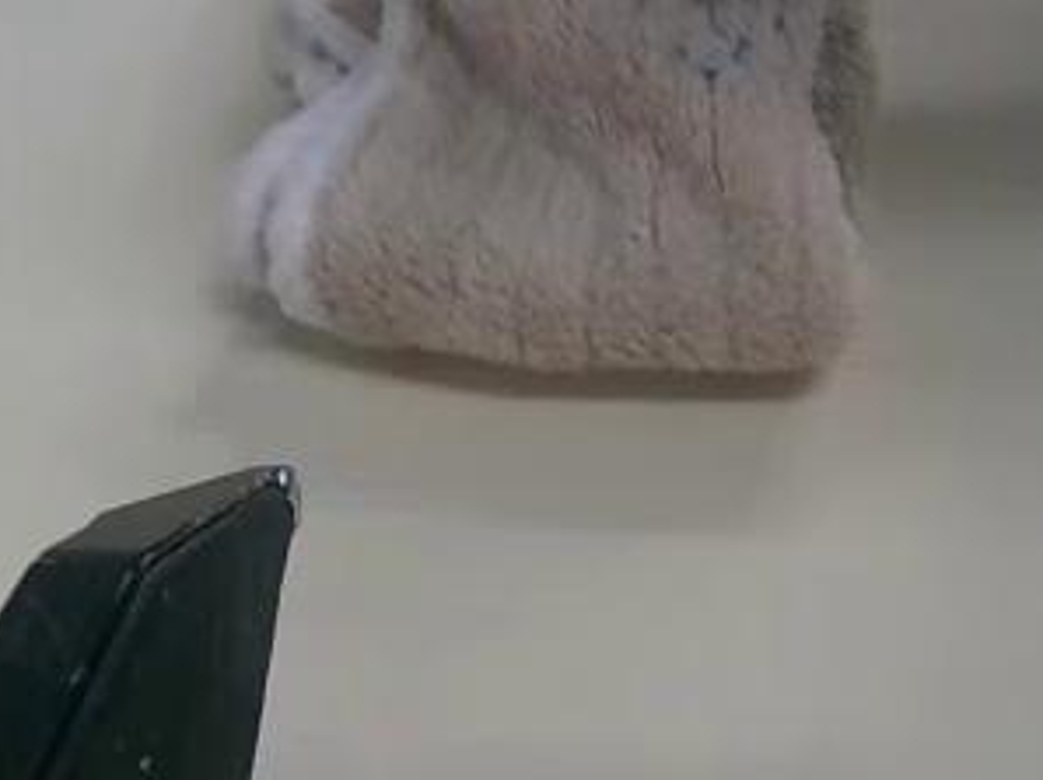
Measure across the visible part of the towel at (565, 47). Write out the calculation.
Real size ≈ 12.5 cm
Endpoints: (281, 41), (869, 55)
Size in pixels = √((869 - 281)² + (55 - 41)²) = 588 px
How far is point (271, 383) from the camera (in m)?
0.244
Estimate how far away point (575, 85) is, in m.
0.227
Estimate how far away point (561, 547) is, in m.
0.219
